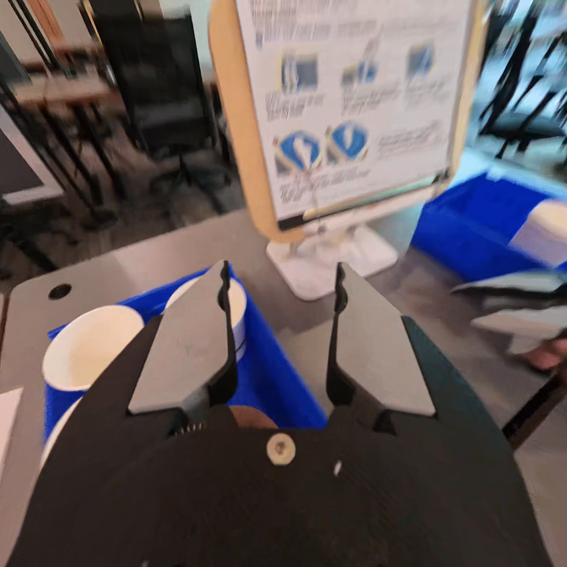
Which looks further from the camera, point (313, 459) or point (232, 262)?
point (232, 262)

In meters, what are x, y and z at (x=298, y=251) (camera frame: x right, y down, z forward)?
(0.029, -0.064, 0.472)

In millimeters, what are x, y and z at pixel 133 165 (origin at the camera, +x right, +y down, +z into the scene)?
(-1486, -1172, 2364)

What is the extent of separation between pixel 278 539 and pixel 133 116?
188.7 centimetres

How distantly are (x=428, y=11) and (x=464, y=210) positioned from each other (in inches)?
16.03

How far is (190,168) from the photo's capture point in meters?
1.941

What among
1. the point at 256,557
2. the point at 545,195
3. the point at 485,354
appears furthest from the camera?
the point at 545,195

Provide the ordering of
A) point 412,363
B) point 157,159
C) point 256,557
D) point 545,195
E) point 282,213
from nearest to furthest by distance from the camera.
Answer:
point 256,557
point 412,363
point 282,213
point 545,195
point 157,159

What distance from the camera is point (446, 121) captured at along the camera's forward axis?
0.322 metres

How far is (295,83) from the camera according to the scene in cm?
23.1

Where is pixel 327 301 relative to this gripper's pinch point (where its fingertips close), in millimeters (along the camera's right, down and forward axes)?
(75, 46, 251)

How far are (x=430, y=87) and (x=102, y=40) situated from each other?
5.134ft

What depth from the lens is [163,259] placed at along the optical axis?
1.547 feet

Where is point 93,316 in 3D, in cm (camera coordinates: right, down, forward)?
(-20.6, 3.5, 25.9)

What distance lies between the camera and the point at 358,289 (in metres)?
0.105

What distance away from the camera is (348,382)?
6.8 cm

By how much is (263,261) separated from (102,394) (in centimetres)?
40.8

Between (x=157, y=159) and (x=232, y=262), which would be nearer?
(x=232, y=262)

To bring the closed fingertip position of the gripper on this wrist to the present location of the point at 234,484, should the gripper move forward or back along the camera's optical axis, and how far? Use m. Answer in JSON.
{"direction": "back", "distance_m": 0.108}

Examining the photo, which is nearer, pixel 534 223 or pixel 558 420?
pixel 558 420

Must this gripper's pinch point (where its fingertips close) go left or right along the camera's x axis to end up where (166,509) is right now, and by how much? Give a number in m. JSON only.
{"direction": "left", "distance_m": 0.020}

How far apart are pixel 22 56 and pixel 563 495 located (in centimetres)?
491.2

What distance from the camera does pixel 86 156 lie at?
2.503 meters

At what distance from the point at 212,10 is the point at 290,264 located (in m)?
0.328

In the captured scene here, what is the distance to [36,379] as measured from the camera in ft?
1.069

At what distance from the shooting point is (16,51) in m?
2.698

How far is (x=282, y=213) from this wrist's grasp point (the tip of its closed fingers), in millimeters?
143
